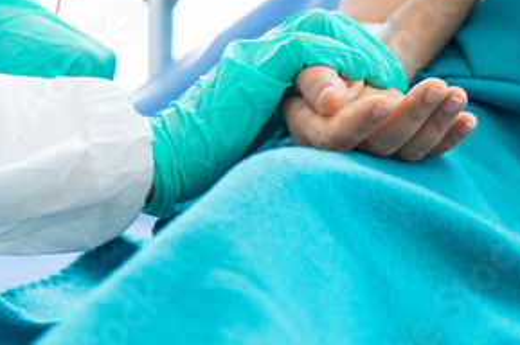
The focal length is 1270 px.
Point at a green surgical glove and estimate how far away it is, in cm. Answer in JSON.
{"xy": [254, 99], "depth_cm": 90.1}
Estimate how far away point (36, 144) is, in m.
0.836
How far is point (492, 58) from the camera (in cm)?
104.5
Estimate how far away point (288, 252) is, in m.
0.685
